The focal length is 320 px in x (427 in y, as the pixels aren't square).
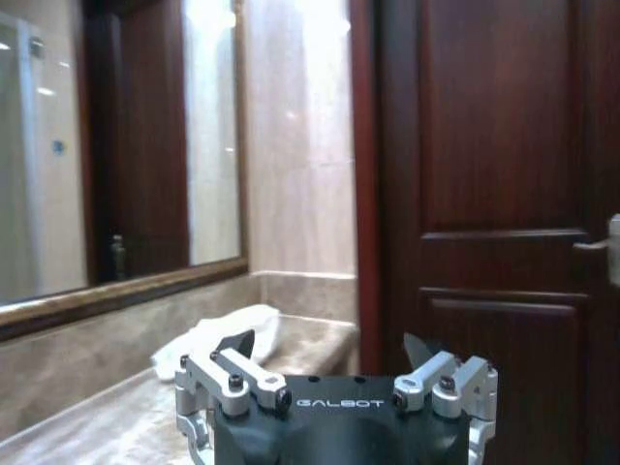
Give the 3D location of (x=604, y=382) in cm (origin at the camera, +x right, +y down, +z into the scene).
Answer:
(79.5, 30.2, 86.5)

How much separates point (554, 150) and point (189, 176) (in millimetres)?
1281

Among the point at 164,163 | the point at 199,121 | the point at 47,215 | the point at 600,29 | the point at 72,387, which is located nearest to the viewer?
the point at 72,387

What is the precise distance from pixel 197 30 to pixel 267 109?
0.434 metres

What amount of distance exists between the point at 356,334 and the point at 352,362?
0.077 metres

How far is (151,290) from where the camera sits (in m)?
0.767

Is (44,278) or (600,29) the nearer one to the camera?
(600,29)

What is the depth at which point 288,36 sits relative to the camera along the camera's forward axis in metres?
1.146

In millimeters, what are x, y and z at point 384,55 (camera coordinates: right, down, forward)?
(239, -457, 1078)

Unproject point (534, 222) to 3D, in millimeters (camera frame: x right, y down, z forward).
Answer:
(642, -28, 920)

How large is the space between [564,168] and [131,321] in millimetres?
1169

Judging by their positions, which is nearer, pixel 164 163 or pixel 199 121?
pixel 199 121

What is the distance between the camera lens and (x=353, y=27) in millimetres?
1009

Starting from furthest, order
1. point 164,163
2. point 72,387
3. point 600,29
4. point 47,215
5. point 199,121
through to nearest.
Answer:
point 47,215, point 164,163, point 199,121, point 600,29, point 72,387

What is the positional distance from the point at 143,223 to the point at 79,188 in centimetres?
38.8

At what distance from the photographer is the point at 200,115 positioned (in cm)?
130.7

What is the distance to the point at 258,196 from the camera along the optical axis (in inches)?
47.36

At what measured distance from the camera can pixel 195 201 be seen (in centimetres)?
132.4

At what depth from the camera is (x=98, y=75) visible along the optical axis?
161.3 cm

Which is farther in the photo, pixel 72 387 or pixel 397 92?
pixel 397 92

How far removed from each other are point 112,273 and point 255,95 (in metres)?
1.077

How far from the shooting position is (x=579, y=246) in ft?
2.779

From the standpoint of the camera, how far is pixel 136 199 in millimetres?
1584
